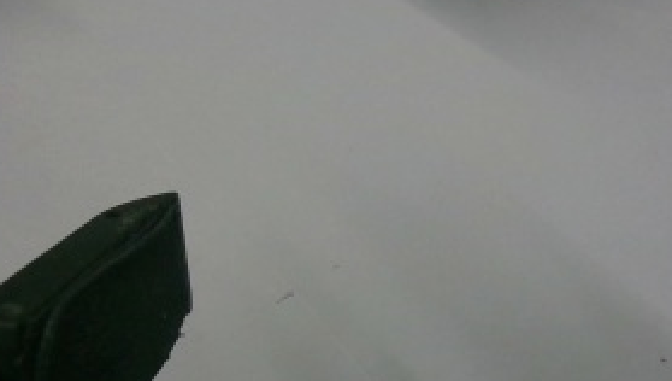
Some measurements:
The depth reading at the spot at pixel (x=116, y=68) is 254mm.
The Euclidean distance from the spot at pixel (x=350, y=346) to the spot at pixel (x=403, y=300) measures 22mm.
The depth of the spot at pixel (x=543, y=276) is 170mm.
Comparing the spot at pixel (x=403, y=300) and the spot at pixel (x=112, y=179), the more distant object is the spot at pixel (x=112, y=179).
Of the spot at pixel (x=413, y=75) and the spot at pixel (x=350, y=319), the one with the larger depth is the spot at pixel (x=413, y=75).
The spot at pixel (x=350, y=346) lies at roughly 163mm from the camera.
